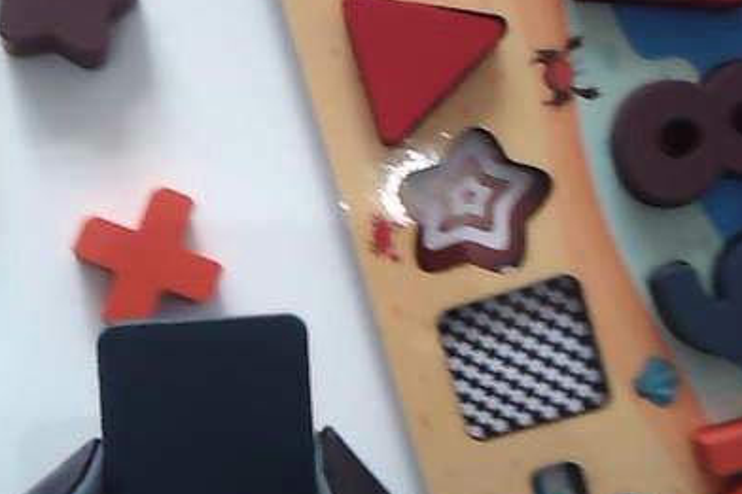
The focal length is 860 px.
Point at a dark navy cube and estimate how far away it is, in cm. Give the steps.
Location: (207, 423)
Edges: (103, 431), (311, 418)
Size in pixels = √((311 - 103)² + (431 - 418)²) = 208 px
Actual size ≈ 2.8 cm
Distance = focal length × actual size / size in pixels = 860 × 2.8 / 208 = 11.6 cm
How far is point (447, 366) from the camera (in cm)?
21.1
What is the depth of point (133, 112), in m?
0.21
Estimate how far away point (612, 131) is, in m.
0.20
